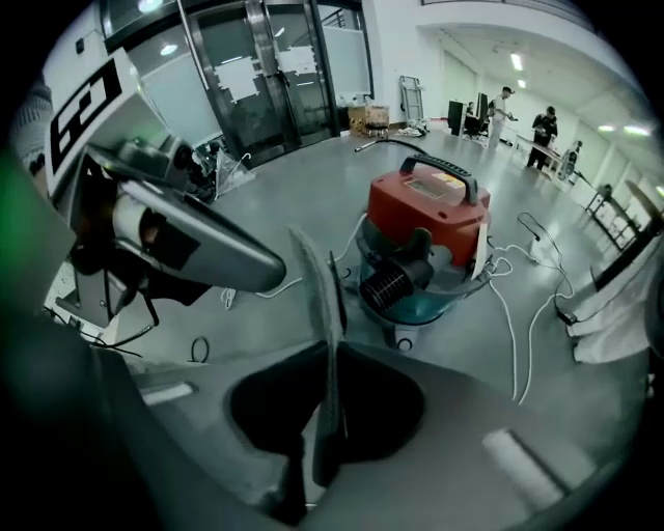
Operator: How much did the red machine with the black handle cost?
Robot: The photo can't show what it cost.
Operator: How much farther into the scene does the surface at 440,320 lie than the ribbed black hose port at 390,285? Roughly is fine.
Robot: 30 cm.
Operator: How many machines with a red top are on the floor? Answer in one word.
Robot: One
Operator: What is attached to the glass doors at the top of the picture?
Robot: White sheets of paper are attached to the glass doors.
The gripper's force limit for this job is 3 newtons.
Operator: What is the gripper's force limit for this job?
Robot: 3 newtons
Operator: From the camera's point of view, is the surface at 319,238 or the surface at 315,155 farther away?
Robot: The surface at 315,155.
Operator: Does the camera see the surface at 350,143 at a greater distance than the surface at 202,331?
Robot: Yes.
